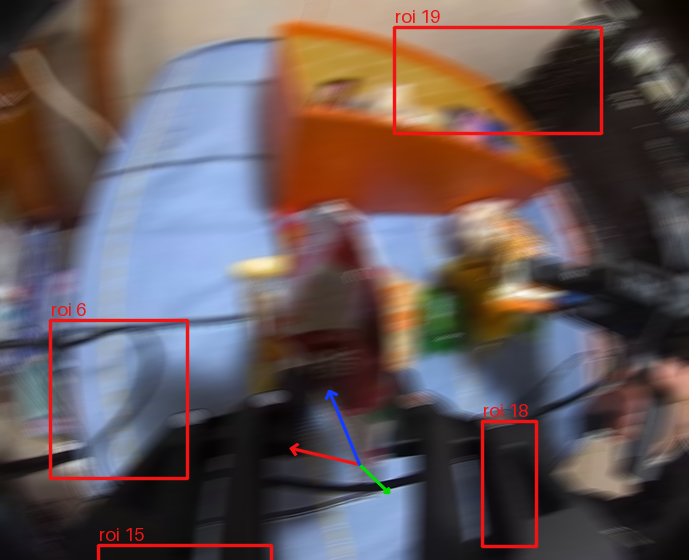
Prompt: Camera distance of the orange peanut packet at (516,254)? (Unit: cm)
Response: Around 18.0 centimeters.

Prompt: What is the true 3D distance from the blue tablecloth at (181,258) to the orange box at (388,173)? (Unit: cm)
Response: Around 17.9 centimeters.

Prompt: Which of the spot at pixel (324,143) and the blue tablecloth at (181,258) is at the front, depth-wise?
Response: The spot at pixel (324,143).

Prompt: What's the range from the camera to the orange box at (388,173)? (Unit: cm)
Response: Around 19.2 centimeters.

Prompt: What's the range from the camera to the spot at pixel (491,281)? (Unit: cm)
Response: Around 22.4 centimeters.

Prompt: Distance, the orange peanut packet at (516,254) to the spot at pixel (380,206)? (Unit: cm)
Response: Around 13.2 centimeters.

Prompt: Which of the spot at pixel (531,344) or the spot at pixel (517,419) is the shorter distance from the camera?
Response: The spot at pixel (517,419).

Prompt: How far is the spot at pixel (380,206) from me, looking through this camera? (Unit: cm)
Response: Around 24.4 centimeters.

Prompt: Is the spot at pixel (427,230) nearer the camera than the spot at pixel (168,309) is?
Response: No.

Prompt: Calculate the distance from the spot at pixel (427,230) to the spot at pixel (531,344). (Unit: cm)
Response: Around 20.5 centimeters.

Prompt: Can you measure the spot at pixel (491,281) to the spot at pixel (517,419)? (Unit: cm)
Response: Around 17.5 centimeters.

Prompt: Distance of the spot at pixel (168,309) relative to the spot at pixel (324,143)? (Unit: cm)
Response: Around 16.4 centimeters.

